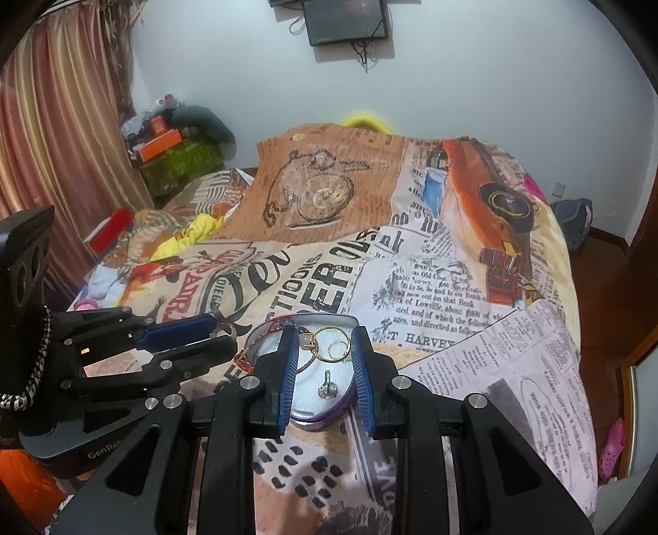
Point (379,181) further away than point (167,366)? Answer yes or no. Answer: Yes
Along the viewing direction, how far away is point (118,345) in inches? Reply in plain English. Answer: Maybe 4.8 in.
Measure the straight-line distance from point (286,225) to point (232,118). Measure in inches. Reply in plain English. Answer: Somewhere around 53.5 in.
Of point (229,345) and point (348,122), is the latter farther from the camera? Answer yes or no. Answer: Yes
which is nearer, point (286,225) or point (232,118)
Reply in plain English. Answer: Point (286,225) is closer.
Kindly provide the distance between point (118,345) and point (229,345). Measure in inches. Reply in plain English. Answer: 3.1 in or so.
